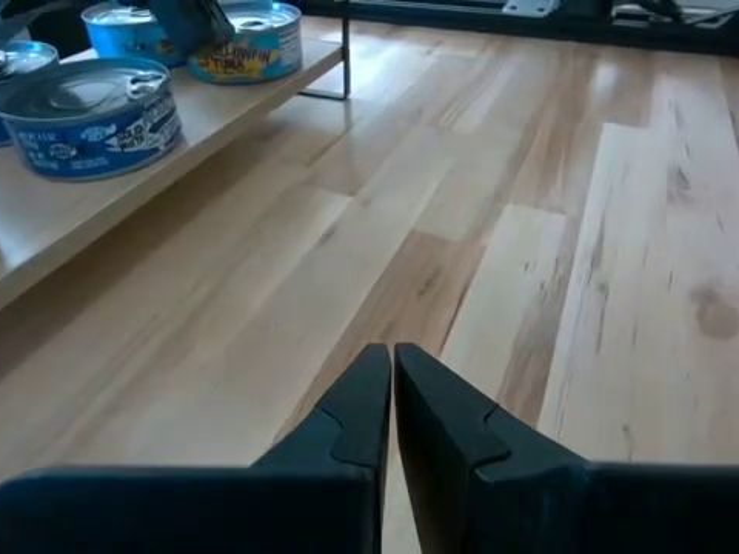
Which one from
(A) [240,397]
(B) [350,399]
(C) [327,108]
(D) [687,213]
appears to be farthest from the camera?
(C) [327,108]

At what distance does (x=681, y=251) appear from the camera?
271 mm

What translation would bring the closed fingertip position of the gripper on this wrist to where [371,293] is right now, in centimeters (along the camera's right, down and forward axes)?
(-0.5, -1.2, 13.7)

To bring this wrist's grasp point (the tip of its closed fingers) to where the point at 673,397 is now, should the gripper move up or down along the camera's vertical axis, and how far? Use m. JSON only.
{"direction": "down", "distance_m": 0.028}

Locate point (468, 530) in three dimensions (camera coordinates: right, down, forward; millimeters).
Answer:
(12, 31, 62)

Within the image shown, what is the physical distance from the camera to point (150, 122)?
24.7cm

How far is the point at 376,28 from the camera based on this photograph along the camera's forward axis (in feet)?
1.96

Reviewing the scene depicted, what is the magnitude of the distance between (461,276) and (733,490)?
0.727 ft

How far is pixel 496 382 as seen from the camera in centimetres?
20.6

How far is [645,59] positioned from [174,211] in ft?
1.56

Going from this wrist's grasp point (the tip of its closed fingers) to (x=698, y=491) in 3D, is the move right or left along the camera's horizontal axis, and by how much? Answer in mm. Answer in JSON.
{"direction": "right", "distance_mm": 18}

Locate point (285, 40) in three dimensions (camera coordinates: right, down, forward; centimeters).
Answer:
(-5.8, -16.2, 34.0)

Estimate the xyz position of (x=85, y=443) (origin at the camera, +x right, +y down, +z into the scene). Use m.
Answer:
(-0.108, 0.064, 0.183)

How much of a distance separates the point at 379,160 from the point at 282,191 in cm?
7.4

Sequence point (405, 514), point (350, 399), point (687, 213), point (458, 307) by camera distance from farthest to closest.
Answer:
point (687, 213)
point (458, 307)
point (405, 514)
point (350, 399)

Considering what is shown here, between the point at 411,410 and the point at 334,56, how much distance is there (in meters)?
0.37

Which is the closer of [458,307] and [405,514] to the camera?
[405,514]

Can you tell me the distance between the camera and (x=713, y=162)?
1.127ft

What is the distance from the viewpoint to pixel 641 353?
0.711 ft

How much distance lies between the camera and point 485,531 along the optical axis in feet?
0.18

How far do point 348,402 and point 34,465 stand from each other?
166mm

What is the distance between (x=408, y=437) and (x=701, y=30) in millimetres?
592

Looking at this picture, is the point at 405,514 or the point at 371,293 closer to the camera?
the point at 405,514

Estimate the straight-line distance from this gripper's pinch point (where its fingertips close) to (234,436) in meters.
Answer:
0.10

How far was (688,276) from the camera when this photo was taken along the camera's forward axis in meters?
0.26

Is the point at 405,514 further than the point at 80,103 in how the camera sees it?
No

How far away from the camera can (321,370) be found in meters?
0.21
